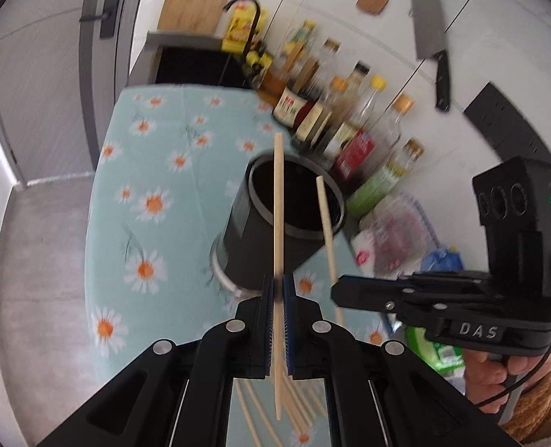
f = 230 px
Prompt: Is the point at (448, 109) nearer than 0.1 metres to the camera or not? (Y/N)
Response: N

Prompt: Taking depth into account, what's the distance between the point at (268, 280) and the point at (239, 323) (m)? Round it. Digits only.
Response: 0.04

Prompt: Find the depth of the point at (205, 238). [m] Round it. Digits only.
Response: 0.33

